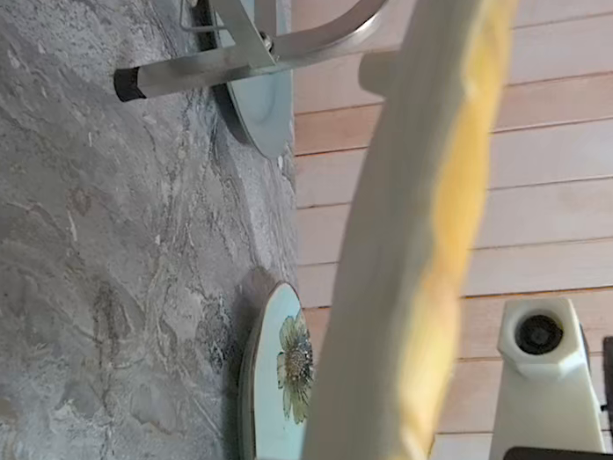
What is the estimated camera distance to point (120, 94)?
301 millimetres

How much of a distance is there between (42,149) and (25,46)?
0.129 ft

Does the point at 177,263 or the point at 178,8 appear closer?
the point at 177,263

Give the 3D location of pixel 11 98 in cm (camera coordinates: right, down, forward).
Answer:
(-11.4, -4.7, 22.4)

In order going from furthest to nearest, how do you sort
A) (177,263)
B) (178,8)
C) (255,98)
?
(255,98) > (178,8) > (177,263)

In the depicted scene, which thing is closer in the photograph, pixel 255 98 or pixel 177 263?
pixel 177 263

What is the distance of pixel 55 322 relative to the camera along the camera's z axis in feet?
0.791

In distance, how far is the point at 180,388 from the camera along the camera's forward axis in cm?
35.1

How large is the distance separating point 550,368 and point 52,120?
0.791 ft

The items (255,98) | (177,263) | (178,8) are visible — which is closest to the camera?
(177,263)

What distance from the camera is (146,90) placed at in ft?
0.988

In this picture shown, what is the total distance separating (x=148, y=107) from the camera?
1.101 ft

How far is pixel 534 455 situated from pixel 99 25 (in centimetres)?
26.7

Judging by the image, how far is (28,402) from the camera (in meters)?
0.223

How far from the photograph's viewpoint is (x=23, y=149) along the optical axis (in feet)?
0.748

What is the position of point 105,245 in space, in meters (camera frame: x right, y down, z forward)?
(-0.096, 0.007, 0.282)

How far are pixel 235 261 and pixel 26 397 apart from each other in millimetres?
243

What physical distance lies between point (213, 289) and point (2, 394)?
0.680ft

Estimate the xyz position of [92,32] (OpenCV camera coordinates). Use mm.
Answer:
(-105, -90, 283)

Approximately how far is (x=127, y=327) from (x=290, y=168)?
39.1cm

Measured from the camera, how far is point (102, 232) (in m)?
0.280

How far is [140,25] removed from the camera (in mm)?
333
